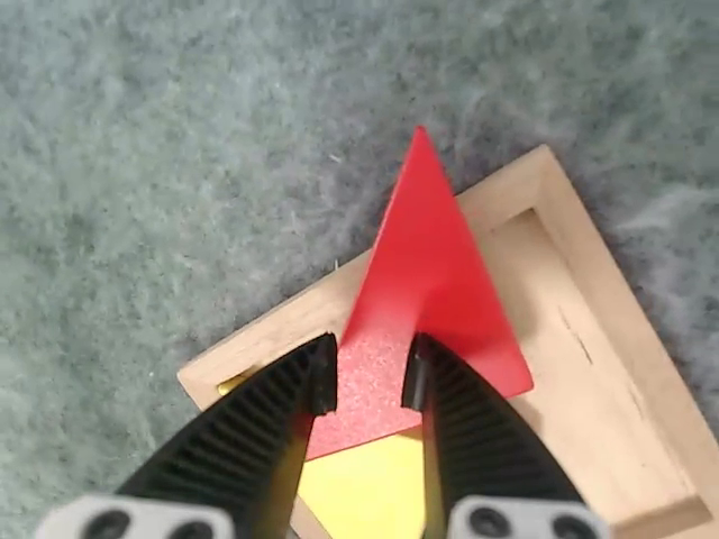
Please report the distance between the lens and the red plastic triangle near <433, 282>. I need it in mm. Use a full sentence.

The red plastic triangle near <433, 282> is at a depth of 123 mm.

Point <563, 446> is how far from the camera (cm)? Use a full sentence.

Relative to the camera, point <563, 446> sits at a depth of 14.7 cm.

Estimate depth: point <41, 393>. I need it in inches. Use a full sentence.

The camera is separated from point <41, 393> by 6.7 in.

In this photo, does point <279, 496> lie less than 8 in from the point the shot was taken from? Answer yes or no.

Yes.

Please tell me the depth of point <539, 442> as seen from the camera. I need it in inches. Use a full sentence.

In this image, the depth of point <539, 442> is roughly 3.6 in.

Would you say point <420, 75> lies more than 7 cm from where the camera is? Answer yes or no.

Yes.

